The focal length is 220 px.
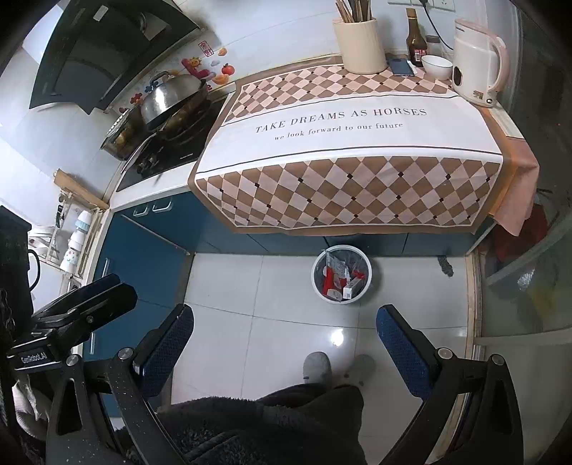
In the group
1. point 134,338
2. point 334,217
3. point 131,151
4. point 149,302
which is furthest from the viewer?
point 149,302

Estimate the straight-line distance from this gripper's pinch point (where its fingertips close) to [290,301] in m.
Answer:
1.10

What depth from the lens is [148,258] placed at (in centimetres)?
118.7

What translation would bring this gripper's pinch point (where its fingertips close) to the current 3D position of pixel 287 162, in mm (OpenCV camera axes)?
(8, -230, 372)

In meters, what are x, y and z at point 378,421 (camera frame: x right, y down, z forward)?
(0.468, 0.889, 0.762)

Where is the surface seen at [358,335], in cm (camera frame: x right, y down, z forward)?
(36.8, 45.8, 99.6)

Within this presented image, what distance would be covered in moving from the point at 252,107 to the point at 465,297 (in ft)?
4.31

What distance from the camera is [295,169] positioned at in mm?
510

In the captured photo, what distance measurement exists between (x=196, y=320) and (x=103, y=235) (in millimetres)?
831

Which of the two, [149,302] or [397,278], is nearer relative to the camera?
[397,278]

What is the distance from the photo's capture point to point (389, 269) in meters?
1.05

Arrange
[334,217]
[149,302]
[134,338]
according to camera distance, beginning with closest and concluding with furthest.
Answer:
[334,217], [134,338], [149,302]

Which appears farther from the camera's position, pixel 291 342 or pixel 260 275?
pixel 260 275

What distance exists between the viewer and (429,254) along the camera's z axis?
3.073ft

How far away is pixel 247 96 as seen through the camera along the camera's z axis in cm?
75.8

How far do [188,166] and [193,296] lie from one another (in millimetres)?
1051

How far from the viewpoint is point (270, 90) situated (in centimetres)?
70.7

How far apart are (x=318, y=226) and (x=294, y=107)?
396 mm

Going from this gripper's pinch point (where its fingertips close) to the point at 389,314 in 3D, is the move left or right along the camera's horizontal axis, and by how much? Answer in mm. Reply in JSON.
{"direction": "right", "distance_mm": 52}

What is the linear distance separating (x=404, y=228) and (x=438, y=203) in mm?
158

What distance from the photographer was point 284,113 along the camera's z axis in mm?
595

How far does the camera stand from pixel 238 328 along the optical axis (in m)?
1.24

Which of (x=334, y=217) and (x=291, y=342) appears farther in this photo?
(x=291, y=342)

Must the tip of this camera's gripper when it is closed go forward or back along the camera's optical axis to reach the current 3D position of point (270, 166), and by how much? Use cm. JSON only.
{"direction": "forward", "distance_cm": 39.2}

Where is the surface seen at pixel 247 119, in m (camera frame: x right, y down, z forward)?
(-0.126, -0.423, 0.663)

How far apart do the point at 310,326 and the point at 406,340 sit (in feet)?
3.60

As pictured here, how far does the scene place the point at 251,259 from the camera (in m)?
1.39
